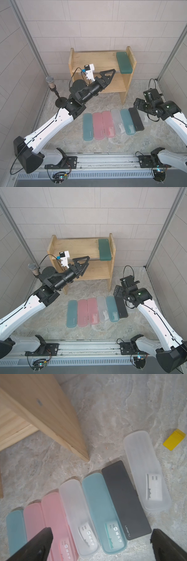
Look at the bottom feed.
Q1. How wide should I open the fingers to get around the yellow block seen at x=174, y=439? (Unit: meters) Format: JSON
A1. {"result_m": 0.030}

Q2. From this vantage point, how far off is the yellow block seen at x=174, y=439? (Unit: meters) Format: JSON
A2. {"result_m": 0.286}

